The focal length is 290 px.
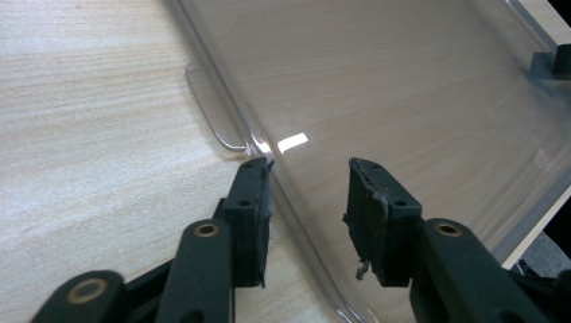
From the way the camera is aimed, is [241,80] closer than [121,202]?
No

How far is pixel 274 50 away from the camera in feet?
0.526

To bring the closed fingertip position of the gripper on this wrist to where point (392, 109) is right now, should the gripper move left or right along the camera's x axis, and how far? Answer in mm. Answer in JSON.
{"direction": "right", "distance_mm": 57}

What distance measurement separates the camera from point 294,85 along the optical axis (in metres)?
0.154

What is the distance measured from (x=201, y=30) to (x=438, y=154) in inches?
6.14

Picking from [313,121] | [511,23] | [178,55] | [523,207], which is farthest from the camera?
[511,23]

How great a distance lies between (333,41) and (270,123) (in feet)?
0.290

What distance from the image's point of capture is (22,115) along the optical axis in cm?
9.0

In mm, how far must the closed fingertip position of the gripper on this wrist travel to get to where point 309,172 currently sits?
15

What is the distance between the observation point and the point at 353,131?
0.160 meters

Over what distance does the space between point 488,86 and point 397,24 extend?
0.099 metres

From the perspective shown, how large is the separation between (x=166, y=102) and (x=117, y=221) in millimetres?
48

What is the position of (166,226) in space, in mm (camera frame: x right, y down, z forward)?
(-38, 21, 94)

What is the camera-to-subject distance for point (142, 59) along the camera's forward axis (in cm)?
11.7

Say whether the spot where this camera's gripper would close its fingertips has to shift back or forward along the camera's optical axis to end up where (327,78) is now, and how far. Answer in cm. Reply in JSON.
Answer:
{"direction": "forward", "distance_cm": 5.7}

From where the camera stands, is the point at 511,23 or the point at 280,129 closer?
the point at 280,129

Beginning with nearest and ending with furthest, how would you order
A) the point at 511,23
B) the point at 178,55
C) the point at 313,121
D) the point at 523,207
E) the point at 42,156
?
1. the point at 42,156
2. the point at 178,55
3. the point at 313,121
4. the point at 523,207
5. the point at 511,23

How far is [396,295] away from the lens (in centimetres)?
11.3

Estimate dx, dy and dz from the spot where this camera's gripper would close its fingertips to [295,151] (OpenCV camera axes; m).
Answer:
(-0.006, -0.011, 0.018)

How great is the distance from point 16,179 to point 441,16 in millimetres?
309

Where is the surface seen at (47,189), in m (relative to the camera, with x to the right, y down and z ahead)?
(-0.069, 0.008, 0.085)

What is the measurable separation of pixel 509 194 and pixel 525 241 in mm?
33

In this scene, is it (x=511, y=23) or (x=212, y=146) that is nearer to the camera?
(x=212, y=146)

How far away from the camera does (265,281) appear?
93 mm

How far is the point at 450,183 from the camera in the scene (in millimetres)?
177

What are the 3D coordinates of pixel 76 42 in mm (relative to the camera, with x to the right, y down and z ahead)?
(-78, -44, 108)

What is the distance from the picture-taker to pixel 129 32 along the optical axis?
12.0 centimetres
